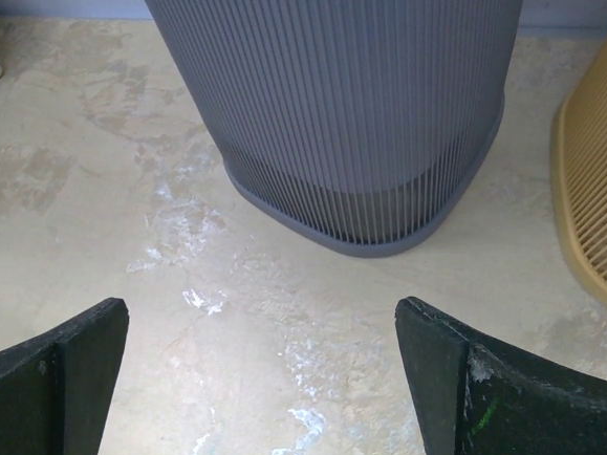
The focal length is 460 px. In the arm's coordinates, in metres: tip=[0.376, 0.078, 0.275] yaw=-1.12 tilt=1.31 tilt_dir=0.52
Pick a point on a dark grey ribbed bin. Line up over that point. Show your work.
Dark grey ribbed bin: at (347, 88)
Going straight down, the gripper lands at: (347, 394)
Error right in the picture ≈ 0.033 m
Error up in the picture ≈ 0.132 m
Picture right, in the arm's axes = (cos(yaw), sin(yaw)) = (cos(-1.12), sin(-1.12)) = (0.436, -0.900)
Picture up, in the arm's axes = (-sin(yaw), cos(yaw)) = (0.900, 0.436)
Move = error right × picture right + error up × picture up = 0.033 × (0.436, -0.900) + 0.132 × (0.900, 0.436) = (0.133, 0.028) m
Goal = tip + move = (0.376, 0.078) + (0.133, 0.028) = (0.509, 0.106) m
Distance to move = √(0.133² + 0.028²) = 0.136 m
Lined up to begin with (within 0.02 m)? 0.136 ≥ 0.02, so no
